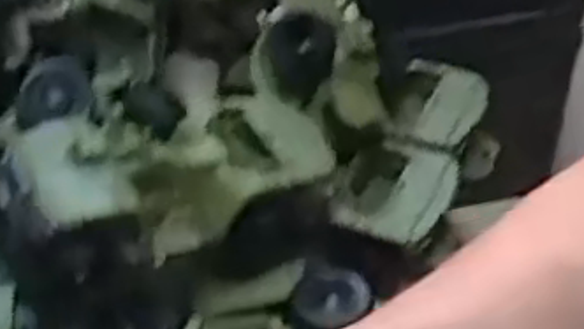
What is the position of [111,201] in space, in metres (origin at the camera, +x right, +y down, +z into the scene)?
(-0.089, 0.018, 0.499)

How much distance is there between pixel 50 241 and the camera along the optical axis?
1.570 feet

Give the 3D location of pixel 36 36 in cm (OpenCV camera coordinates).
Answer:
(-15.0, -7.6, 59.0)

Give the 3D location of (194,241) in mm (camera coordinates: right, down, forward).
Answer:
(-53, 42, 552)

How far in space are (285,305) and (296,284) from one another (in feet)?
0.044

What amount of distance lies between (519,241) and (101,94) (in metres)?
0.291

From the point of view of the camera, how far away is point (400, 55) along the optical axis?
4.393 feet

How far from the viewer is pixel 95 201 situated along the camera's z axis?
19.57 inches

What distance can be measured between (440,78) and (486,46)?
0.708m

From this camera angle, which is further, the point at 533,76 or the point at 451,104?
the point at 533,76

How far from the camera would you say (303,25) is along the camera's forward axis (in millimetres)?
604

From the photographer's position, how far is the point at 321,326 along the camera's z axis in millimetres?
546

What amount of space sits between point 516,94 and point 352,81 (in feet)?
2.714

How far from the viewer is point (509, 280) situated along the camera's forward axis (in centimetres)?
39.1

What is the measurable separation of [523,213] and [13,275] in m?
0.268

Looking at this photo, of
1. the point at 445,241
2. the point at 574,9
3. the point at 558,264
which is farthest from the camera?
the point at 574,9

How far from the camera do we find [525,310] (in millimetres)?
390

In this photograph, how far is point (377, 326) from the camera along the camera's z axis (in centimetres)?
40.0

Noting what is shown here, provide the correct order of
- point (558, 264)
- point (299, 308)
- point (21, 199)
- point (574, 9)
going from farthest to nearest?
1. point (574, 9)
2. point (299, 308)
3. point (21, 199)
4. point (558, 264)

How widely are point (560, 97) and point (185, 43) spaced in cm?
76.7

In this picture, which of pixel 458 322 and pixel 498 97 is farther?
pixel 498 97

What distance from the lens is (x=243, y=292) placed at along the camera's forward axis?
0.574m

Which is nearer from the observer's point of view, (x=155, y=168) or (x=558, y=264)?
(x=558, y=264)
